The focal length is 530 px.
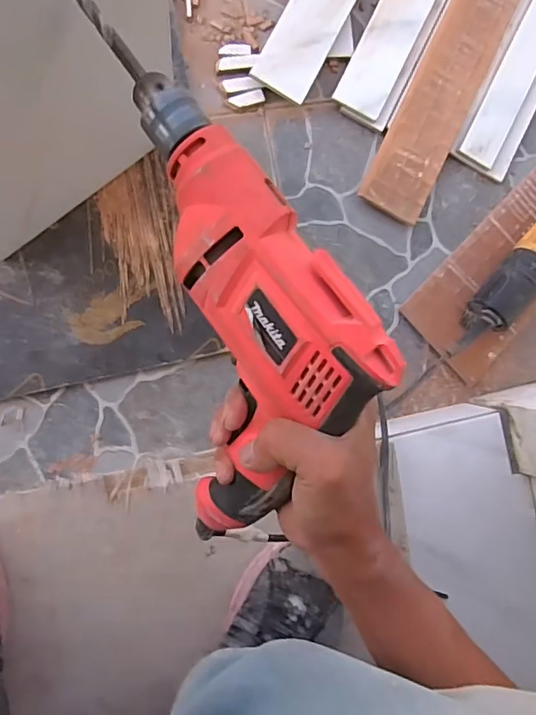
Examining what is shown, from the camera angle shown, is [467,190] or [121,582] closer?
[121,582]

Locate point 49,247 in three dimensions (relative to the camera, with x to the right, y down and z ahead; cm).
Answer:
(-24.4, -12.3, 58.0)

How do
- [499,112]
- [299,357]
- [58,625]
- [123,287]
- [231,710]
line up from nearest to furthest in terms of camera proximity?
[299,357] → [231,710] → [58,625] → [123,287] → [499,112]

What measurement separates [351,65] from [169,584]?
0.623 metres

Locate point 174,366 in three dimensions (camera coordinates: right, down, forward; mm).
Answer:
(-107, 10, 603)

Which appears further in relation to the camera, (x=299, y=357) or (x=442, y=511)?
(x=442, y=511)

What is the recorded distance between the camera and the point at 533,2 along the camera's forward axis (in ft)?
2.282

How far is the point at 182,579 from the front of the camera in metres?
0.527

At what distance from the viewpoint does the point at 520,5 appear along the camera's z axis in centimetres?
68.7

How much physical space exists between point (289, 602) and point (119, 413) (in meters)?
0.267

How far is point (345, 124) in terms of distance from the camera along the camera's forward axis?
65.4cm

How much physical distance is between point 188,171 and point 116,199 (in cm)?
35.4

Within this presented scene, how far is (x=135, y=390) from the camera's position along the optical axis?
1.981 ft

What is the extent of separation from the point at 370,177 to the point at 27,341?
44.0 centimetres

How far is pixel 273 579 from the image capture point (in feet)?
1.671

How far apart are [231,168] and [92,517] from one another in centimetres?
38.1

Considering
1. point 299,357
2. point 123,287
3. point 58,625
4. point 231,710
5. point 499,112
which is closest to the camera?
point 299,357

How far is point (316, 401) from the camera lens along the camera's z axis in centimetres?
27.9

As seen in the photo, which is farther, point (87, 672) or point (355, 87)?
point (355, 87)

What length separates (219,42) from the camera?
627mm

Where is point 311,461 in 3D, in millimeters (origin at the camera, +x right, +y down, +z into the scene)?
(22, 52, 272)

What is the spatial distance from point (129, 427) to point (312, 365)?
384mm

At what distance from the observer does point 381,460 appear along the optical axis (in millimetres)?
565
